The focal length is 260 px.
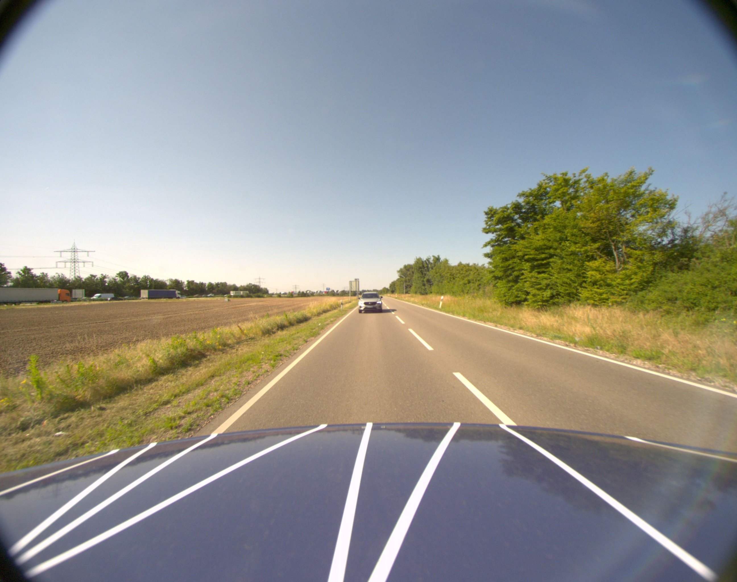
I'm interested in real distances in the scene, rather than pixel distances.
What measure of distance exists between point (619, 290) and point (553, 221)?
4.14 meters

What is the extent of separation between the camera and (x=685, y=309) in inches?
288

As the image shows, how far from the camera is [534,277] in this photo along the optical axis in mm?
13102

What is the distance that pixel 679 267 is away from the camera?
8643 mm

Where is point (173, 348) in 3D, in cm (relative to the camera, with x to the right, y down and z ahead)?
(-584, 163, 768)

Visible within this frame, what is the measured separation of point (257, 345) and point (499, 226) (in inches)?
638

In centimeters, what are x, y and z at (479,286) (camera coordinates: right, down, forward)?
(1161, -76, 2736)

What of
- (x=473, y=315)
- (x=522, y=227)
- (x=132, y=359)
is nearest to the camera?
(x=132, y=359)

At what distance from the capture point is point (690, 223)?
970 centimetres

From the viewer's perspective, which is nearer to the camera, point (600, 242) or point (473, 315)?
point (600, 242)

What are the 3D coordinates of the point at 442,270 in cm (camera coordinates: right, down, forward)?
(1013, -331, 3604)

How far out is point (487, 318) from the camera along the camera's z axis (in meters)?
13.5

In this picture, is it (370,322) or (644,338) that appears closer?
(644,338)

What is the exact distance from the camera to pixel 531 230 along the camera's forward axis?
13.8 metres

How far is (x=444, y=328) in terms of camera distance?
11.4m

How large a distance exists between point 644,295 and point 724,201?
4258 millimetres

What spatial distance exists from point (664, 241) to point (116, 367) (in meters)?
17.2

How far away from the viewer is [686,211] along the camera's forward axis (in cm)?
972

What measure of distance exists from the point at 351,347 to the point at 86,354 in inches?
431

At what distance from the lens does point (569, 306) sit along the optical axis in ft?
38.2

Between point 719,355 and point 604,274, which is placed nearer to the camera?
point 719,355

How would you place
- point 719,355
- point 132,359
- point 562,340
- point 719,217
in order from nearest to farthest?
point 719,355
point 132,359
point 562,340
point 719,217

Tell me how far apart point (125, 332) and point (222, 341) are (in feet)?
43.6
